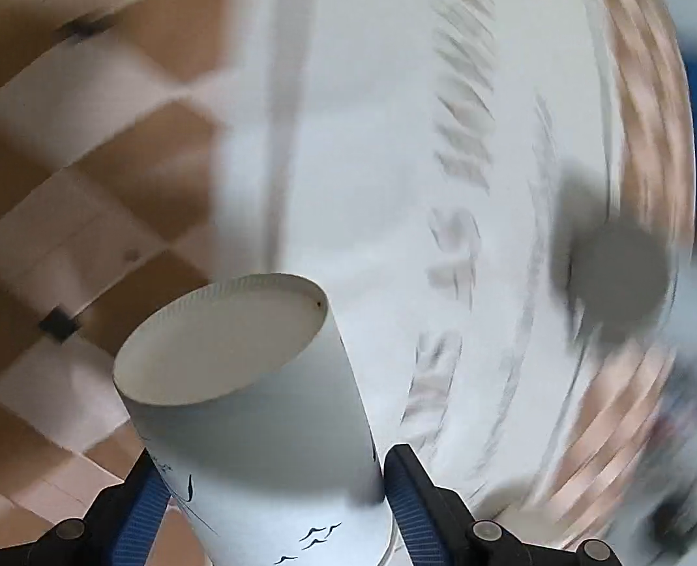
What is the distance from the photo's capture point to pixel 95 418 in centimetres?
14.0

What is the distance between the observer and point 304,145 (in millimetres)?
156

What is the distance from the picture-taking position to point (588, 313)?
0.25 meters

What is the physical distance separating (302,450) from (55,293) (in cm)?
11.9

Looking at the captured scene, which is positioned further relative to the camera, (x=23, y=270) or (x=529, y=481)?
(x=529, y=481)

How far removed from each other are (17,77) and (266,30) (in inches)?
4.06

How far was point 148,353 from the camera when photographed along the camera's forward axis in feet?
0.28

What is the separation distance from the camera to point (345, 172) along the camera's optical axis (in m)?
0.17

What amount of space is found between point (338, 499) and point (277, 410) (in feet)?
0.11

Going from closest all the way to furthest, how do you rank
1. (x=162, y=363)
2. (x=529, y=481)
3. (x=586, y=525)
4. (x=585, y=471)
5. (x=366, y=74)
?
(x=162, y=363) < (x=366, y=74) < (x=529, y=481) < (x=585, y=471) < (x=586, y=525)

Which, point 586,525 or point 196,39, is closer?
point 196,39

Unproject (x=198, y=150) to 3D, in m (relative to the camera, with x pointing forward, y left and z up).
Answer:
(0.141, 0.055, 0.053)

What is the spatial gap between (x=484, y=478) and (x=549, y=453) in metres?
0.07

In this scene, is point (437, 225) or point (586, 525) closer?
point (437, 225)

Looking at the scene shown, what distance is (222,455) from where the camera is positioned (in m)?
0.07

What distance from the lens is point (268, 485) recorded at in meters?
0.08

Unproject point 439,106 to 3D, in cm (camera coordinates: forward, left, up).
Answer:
(17.7, -4.6, 8.5)

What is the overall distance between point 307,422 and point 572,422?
28.1 centimetres

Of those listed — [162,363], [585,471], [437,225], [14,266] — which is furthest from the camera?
[585,471]

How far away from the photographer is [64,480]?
5.36 inches

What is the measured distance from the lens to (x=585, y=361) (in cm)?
26.0

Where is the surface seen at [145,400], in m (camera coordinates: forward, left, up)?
(0.072, 0.041, -0.023)

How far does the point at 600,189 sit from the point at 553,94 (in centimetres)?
7.3
